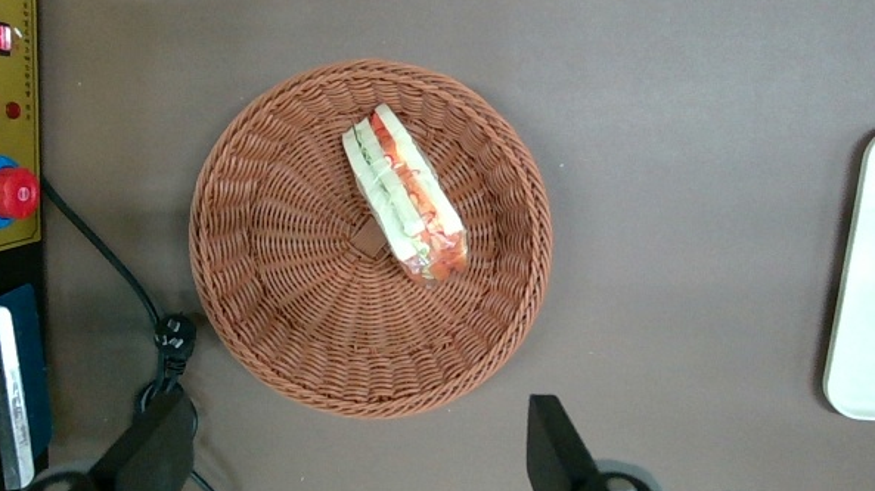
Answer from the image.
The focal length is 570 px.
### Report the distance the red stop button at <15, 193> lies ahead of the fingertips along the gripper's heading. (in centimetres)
29.3 centimetres

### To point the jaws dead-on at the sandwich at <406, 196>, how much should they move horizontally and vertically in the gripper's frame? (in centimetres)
Right by 1.3 centimetres; up by 2.9 centimetres

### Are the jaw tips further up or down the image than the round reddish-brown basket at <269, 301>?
Down

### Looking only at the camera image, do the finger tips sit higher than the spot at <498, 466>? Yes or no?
Yes

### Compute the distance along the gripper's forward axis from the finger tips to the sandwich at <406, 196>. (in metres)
0.244 metres

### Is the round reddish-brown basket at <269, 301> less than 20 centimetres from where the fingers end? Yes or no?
No

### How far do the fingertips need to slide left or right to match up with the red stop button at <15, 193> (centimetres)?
Left by 29.4 centimetres

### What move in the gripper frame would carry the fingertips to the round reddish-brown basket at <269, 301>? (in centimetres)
Left by 11.0 centimetres; down by 7.9 centimetres; forward by 34.4 centimetres

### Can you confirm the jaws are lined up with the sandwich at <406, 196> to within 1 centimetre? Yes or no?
No

